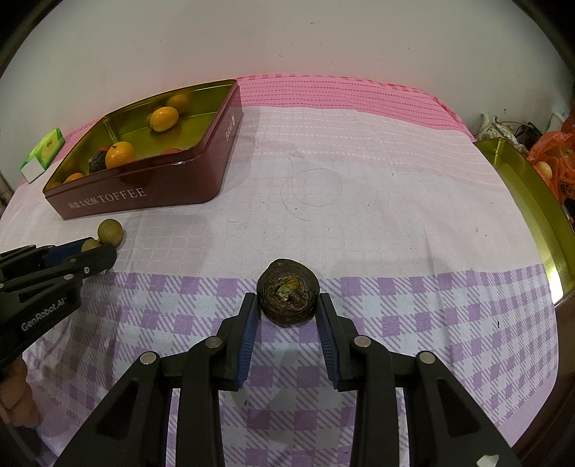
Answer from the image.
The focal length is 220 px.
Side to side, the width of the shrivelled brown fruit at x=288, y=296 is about 3cm.
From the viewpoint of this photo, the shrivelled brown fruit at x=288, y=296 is 11cm away.
